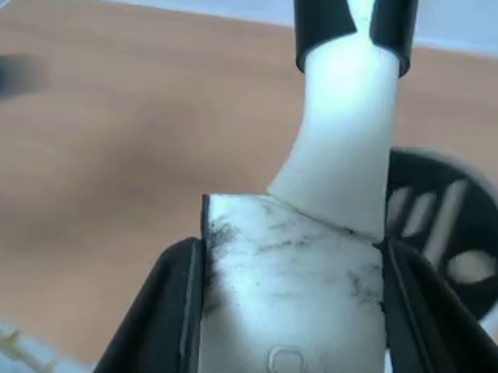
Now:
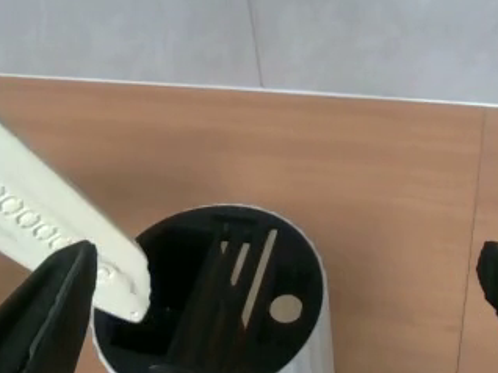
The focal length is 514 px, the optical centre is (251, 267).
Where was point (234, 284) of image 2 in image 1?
[412, 232]
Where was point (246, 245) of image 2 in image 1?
[429, 195]
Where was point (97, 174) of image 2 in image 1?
[222, 110]
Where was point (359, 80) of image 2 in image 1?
out of view
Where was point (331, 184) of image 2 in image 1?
[474, 147]
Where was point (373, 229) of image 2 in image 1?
out of view
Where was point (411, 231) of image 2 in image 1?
out of view
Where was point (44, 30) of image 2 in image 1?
out of view
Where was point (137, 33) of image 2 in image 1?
out of view
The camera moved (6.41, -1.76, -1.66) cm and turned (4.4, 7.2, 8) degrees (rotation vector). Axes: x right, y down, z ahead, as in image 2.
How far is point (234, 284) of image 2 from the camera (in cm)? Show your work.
Match in image 1: (412, 232)
Lens distortion: small
Without the rotation = (412, 232) rotated by (-4.4, -7.2, -8) degrees = (340, 255)
Shift in x = 340 - 234 = 106 px
Pixels from centre = 340 - 251 = 89 px
Depth = (focal length × move right - pixels from centre × move ahead) / shift = (514 × 6.41 - 89 × (-1.66)) / 106 = (3294.74 - (-147.74)) / 106 = 3442.48 / 106 = 32.5 cm
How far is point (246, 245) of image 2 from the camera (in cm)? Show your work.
Match in image 1: (429, 195)
Lens distortion: small
Without the rotation = (429, 195) rotated by (-4.4, -7.2, -8) degrees = (350, 218)
Shift in x = 350 - 246 = 104 px
Pixels from centre = 350 - 251 = 99 px
Depth = (focal length × move right - pixels from centre × move ahead) / shift = (514 × 6.41 - 99 × (-1.66)) / 104 = (3294.74 - (-164.34)) / 104 = 3459.08 / 104 = 33.3 cm
